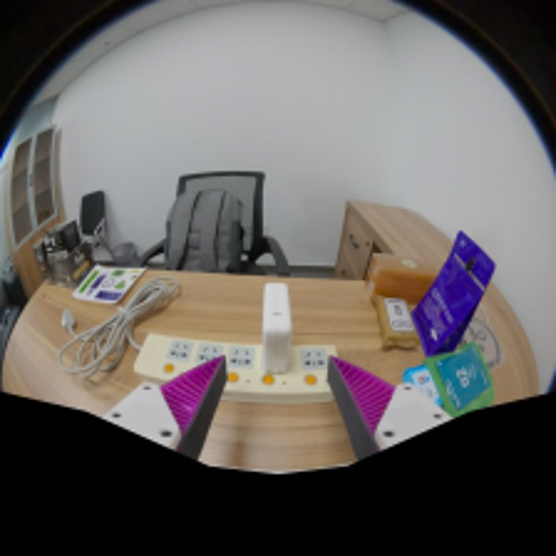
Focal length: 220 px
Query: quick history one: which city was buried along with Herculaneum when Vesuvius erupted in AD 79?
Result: Pompeii
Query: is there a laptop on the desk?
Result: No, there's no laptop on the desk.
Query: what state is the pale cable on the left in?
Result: Loosely coiled
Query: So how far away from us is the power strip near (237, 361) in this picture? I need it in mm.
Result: 248
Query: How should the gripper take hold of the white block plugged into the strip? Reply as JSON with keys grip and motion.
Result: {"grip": "close the jaws on both sides of the block, firm but not crushing", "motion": "pull straight out of the socket without twisting"}
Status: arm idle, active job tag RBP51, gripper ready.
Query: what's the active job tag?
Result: The active job tag is RBP51.
